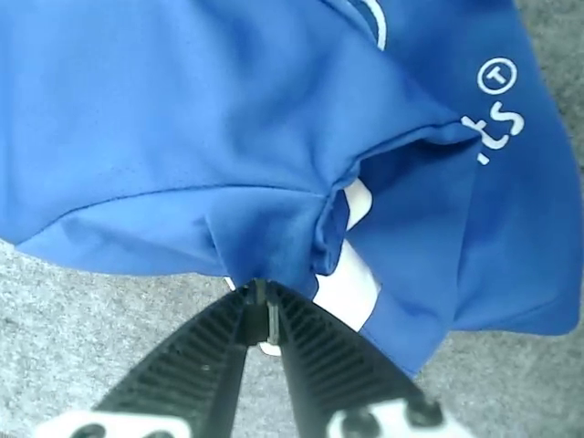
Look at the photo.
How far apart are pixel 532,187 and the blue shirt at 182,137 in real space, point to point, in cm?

12.9 centimetres

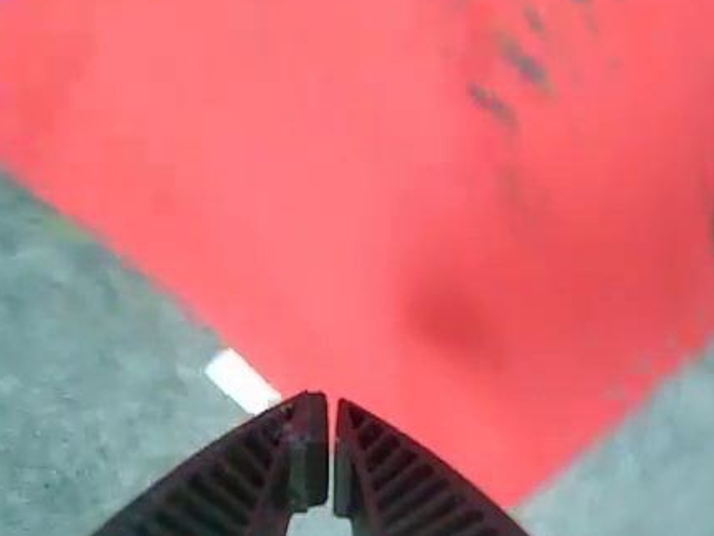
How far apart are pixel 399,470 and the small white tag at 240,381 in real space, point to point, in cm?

8.1 centimetres

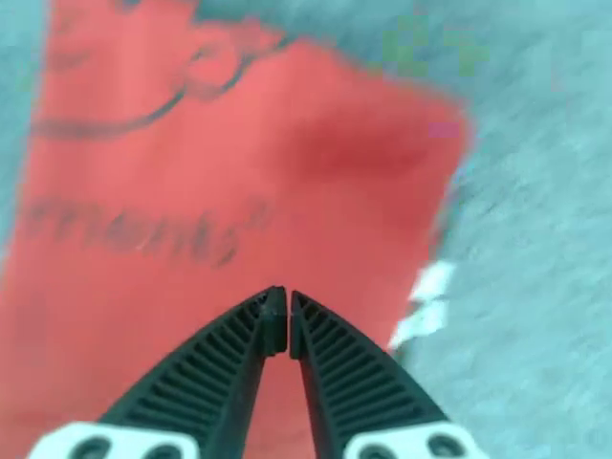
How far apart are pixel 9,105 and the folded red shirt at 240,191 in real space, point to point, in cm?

10.0 centimetres

